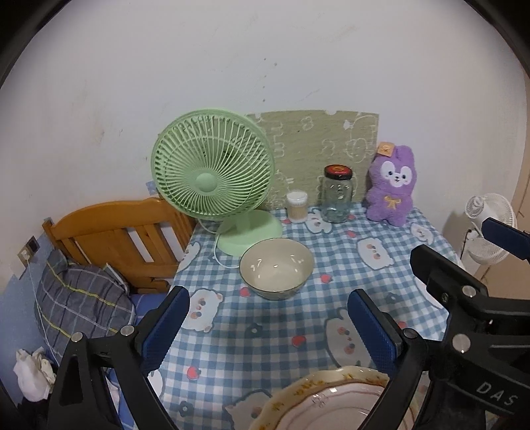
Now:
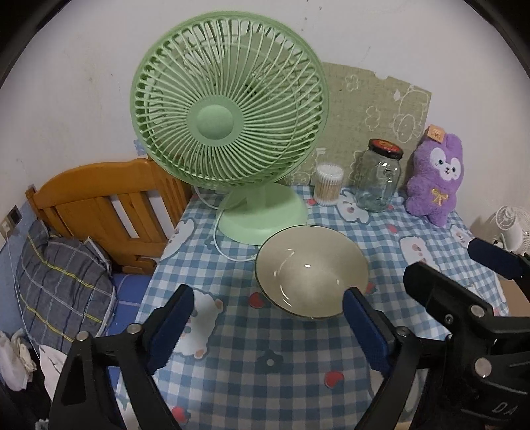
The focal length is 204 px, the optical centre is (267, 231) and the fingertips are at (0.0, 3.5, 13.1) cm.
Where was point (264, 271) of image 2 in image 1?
[246, 272]
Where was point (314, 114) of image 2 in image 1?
[265, 167]
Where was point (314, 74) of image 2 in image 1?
[260, 144]
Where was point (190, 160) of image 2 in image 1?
[194, 204]
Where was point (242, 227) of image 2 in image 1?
[234, 244]
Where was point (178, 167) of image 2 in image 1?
[186, 208]
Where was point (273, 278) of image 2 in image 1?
[252, 274]
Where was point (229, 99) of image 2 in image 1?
[212, 168]
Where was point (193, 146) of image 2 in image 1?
[195, 196]
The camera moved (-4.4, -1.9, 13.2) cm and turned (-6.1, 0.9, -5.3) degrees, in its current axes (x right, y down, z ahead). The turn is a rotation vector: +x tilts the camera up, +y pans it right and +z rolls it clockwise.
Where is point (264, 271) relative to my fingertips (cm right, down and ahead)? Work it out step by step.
Same point in image 1: (246, 272)
Lens distortion: small
With the camera's turn undone = (246, 272) rotated by (6.1, -0.9, 5.3) degrees = (240, 248)
Shift in x = 240 - 264 = -24 px
Pixels from centre = 240 - 267 = -27 px
Depth = (focal length * move right - pixels from centre * move ahead) / shift = (204 * (-4.4) - (-27) * 13.2) / (-24) = (-897.6 - (-356.4)) / (-24) = -541.2 / (-24) = 22.6 cm
Right of the camera = (x - centre x) * depth / focal length = (264 - 267) * 22.6 / 204 = -0.3 cm
Down from the camera = (y - centre y) * depth / focal length = (271 - 231) * 22.6 / 204 = 4.4 cm
From the fingertips = (right, down, depth) - fingertips = (-0.3, 4.4, 22.6) - (0.0, 3.5, 13.1) = (-0.3, 0.9, 9.5) cm
Is that point where the fingertips would close? no
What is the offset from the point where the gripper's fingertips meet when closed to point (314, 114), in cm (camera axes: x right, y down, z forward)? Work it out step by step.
Same point in image 1: (265, 167)
Lens distortion: too large to triangulate
Depth: about 17.5 cm
Right of the camera: about 4.7 cm
Down from the camera: about -11.6 cm
From the fingertips = (right, down, depth) - fingertips = (4.7, -11.6, 17.5) - (0.0, 3.5, 13.1) = (4.7, -15.1, 4.4) cm
Is that point where the fingertips would close? no
